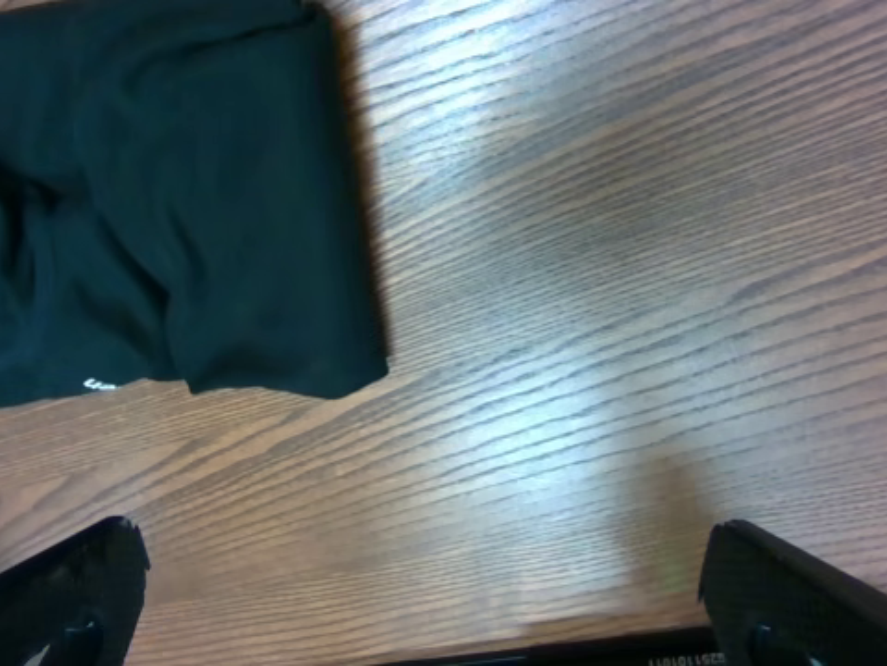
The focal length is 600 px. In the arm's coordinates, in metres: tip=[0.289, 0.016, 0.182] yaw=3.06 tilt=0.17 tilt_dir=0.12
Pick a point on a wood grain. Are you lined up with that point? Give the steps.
Wood grain: at (671, 278)
Spot straight below the gripper: (499, 218)
Gap right in the picture ~ 0.076 m
Gap up in the picture ~ -0.022 m
Picture right, in the arm's axes = (cos(yaw), sin(yaw)) = (cos(3.06), sin(3.06)) = (-0.997, 0.082)
Picture up, in the arm's axes = (-sin(yaw), cos(yaw)) = (-0.082, -0.997)
Move = gap right * picture right + gap up * picture up = 0.076 * (-0.997, 0.082) + (-0.022) * (-0.082, -0.997) = (-0.074, 0.028) m
New position = tip + move = (0.289, 0.016) + (-0.074, 0.028) = (0.215, 0.044) m
Distance to move = sqrt((-0.074)**2 + 0.028**2) = 0.079 m
Lined up (within 0.02 m)? 0.079 >= 0.02, so no
